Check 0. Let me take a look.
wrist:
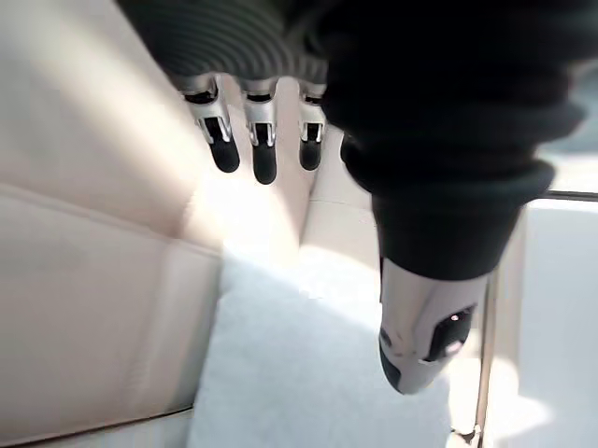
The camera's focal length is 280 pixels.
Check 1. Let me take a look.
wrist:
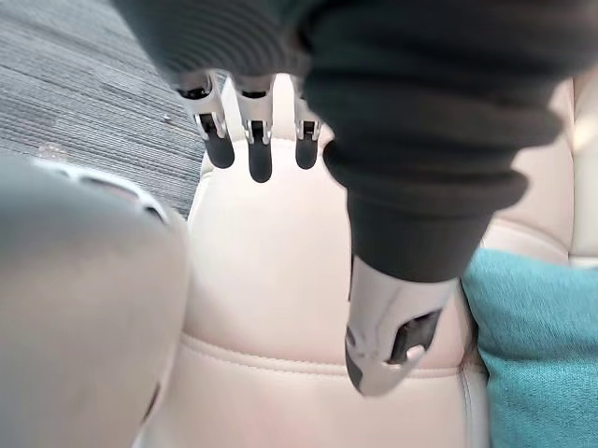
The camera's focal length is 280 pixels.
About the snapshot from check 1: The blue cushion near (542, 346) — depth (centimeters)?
27.3 centimetres

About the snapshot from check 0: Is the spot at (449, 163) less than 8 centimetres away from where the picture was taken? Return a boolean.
True

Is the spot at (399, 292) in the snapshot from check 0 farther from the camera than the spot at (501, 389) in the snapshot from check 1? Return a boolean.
False

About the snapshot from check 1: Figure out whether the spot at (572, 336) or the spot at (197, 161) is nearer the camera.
The spot at (572, 336)

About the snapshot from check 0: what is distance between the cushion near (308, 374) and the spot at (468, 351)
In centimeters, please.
39.6 centimetres

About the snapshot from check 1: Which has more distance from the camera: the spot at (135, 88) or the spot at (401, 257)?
The spot at (135, 88)

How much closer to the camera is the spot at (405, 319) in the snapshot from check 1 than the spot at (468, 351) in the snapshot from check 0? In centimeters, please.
47.3 centimetres

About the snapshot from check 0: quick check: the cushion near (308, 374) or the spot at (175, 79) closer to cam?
The spot at (175, 79)

